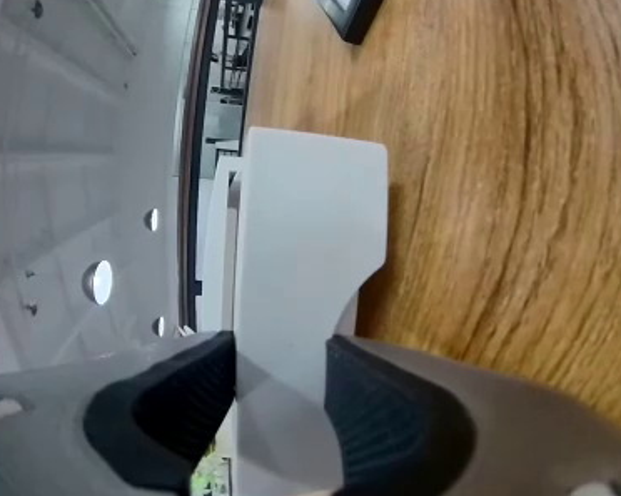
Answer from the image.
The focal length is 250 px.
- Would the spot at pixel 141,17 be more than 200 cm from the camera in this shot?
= Yes
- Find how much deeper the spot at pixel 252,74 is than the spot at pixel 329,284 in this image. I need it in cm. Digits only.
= 58.3
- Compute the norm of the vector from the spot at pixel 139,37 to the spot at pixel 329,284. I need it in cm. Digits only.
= 655.0
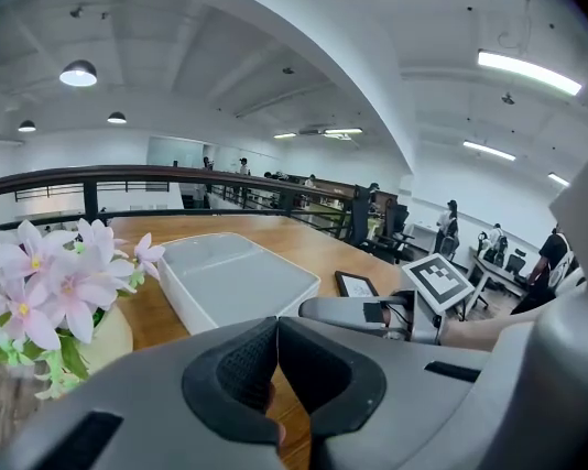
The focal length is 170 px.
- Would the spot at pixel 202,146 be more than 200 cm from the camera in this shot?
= Yes
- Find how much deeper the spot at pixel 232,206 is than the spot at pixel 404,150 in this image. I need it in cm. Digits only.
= 139.7
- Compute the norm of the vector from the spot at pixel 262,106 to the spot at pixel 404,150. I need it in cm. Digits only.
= 399.2
